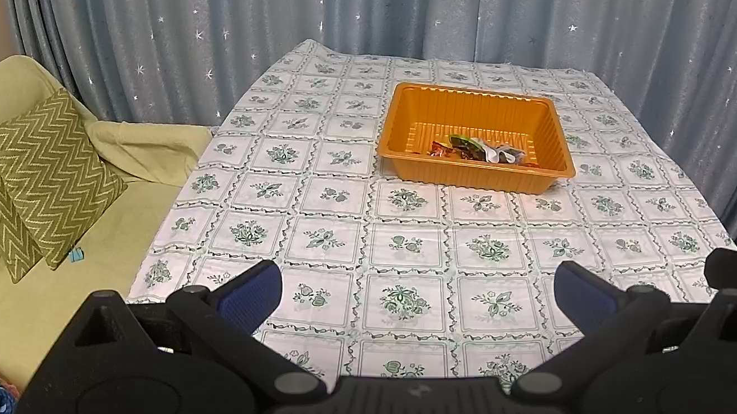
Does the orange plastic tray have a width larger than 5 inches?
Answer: Yes
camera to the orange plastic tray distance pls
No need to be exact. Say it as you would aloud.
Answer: Twenty-eight inches
